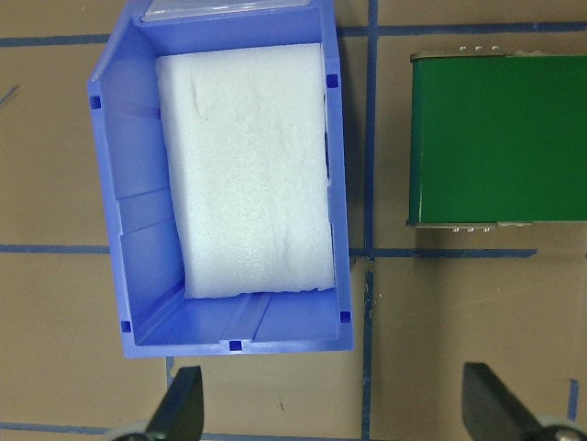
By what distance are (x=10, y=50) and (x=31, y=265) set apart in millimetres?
248

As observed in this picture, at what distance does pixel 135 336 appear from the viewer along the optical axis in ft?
1.229

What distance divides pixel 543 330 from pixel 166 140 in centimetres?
46.9

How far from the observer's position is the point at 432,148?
1.288 feet

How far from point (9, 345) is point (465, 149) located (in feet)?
1.908

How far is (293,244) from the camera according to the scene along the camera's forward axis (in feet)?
1.490

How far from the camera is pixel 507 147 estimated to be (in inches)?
15.35

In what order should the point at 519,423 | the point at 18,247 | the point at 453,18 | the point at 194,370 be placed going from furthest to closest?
the point at 18,247 > the point at 453,18 > the point at 194,370 > the point at 519,423

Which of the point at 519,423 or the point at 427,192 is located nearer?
the point at 519,423

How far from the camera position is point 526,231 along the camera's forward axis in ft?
1.537

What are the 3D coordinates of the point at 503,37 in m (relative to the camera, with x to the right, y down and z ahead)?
(0.214, -0.191, 0.439)

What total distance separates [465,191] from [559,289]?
0.190 metres

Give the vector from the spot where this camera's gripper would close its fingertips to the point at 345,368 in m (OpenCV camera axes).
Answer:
(0.046, 0.118, 0.348)

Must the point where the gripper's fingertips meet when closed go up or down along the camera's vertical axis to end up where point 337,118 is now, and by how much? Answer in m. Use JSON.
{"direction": "up", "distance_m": 0.138}

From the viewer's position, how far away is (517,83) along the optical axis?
38.2 centimetres

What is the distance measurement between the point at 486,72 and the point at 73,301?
1.700ft

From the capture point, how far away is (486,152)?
15.40 inches

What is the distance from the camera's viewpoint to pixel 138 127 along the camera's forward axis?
1.321 feet

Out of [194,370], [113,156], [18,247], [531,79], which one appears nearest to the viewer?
[194,370]

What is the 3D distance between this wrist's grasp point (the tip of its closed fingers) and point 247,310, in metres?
0.280

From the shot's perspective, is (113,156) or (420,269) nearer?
(113,156)

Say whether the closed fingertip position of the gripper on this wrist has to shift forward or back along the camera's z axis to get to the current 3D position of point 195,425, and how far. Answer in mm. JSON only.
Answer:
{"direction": "back", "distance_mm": 24}

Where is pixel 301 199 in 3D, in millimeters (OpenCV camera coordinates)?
(5, -23, 447)

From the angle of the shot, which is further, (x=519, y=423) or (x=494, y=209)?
(x=494, y=209)

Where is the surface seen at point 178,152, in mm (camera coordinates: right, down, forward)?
(-124, -74, 448)

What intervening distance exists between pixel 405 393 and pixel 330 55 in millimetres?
393

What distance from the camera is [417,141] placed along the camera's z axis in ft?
1.297
